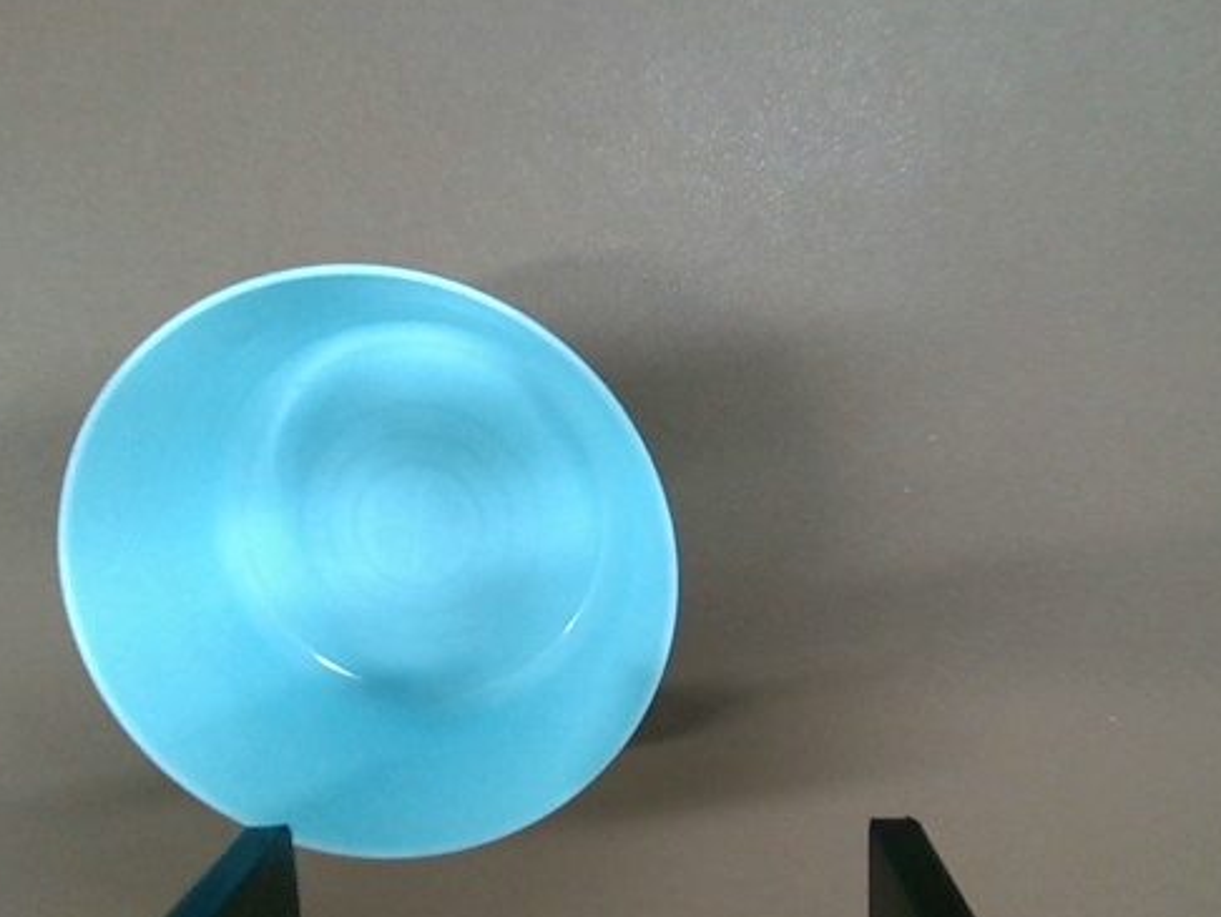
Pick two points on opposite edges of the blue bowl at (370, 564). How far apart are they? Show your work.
True size ≈ 12.5 cm
Edge pixels: (73, 452), (665, 669)
Size in pixels = √((665 - 73)² + (669 - 452)²) = 631 px
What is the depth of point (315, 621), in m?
0.24
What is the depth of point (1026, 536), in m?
0.23
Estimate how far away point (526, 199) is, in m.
0.21
